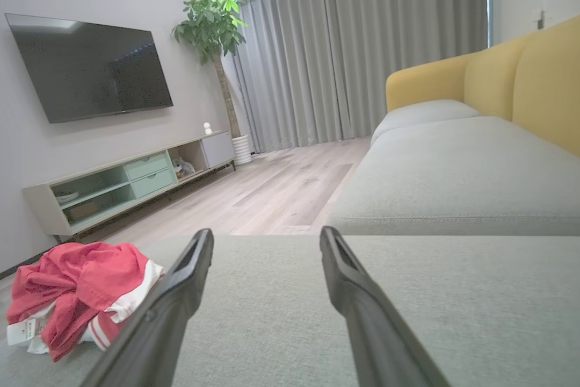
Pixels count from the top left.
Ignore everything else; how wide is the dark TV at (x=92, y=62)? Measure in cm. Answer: 72.8
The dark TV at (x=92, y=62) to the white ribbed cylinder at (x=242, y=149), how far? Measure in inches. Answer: 69.8
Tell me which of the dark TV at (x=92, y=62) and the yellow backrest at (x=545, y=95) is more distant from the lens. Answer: dark TV
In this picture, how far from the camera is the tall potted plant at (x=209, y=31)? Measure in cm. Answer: 289.1
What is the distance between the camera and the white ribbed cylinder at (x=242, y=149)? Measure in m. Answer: 3.403
